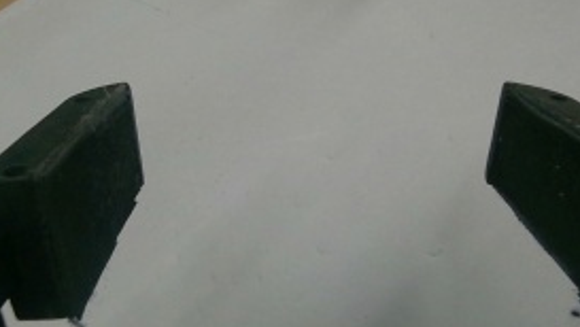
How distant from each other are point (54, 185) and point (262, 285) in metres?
0.10

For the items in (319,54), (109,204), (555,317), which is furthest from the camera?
(319,54)

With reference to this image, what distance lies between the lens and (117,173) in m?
0.10

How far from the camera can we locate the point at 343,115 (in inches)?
7.63

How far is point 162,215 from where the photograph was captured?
18.7cm

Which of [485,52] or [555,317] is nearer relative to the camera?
[555,317]

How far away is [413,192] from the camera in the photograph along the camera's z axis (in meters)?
0.16

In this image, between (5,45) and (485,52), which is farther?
(5,45)

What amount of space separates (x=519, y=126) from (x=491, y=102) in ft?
0.30

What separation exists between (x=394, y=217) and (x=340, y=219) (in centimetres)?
1.8

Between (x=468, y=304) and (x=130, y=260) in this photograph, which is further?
(x=130, y=260)

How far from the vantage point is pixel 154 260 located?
0.17 m

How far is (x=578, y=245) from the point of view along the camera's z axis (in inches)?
3.18

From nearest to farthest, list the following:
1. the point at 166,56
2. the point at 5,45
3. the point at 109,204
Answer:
the point at 109,204 < the point at 166,56 < the point at 5,45

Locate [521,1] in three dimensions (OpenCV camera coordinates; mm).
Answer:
(107, -75, 207)

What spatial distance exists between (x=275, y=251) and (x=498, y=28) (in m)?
0.14

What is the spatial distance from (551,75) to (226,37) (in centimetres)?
16.1

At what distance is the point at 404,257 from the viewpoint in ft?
0.49

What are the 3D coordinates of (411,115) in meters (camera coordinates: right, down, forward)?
(0.049, -0.019, 0.184)

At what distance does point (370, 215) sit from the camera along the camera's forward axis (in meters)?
0.16

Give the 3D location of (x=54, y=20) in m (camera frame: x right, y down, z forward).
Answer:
(-0.170, -0.103, 0.327)

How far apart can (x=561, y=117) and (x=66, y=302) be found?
0.09 meters

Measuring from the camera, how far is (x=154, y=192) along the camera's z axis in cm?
19.6
